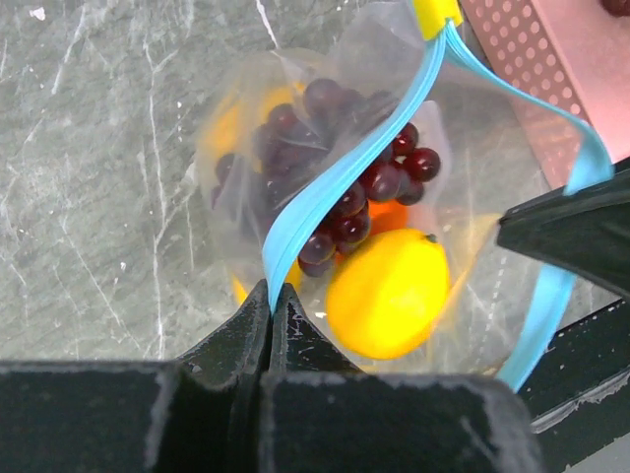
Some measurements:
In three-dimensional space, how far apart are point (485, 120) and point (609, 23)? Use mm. ~179 mm
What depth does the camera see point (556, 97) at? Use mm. I'd estimate 364 mm.
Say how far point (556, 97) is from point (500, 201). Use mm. ~100 mm
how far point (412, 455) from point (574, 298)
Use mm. Roughly 464 mm.
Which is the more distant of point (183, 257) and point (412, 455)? point (183, 257)
